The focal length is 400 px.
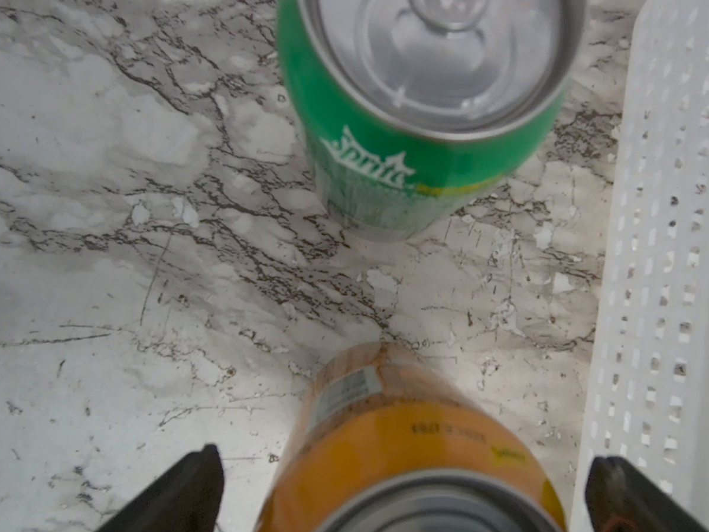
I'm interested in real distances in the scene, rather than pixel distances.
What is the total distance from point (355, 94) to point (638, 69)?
17.2 centimetres

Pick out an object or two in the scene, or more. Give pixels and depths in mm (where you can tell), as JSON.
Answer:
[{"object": "bright green can", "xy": [419, 71], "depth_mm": 67}, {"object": "basket wall", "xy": [690, 256]}, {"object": "upright orange can", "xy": [413, 440]}]

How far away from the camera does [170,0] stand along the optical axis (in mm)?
179

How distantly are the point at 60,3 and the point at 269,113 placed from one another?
0.305ft

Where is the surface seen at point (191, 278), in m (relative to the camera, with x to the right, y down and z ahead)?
(-0.066, 0.004, 0.175)

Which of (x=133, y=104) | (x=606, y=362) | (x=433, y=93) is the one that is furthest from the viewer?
(x=133, y=104)

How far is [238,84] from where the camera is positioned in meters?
0.18

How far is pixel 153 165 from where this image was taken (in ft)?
0.58

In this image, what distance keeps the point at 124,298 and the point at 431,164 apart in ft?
0.49

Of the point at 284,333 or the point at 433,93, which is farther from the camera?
the point at 284,333

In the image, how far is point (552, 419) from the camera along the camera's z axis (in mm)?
177

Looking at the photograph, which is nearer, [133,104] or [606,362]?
[606,362]

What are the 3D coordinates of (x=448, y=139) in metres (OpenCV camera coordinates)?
(0.017, -0.021, 0.068)

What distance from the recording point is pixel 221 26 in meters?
0.18

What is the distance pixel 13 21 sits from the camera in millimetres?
176

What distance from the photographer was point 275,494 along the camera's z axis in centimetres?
8.5

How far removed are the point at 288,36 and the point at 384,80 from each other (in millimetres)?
20

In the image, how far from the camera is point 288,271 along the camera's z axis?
0.18 metres
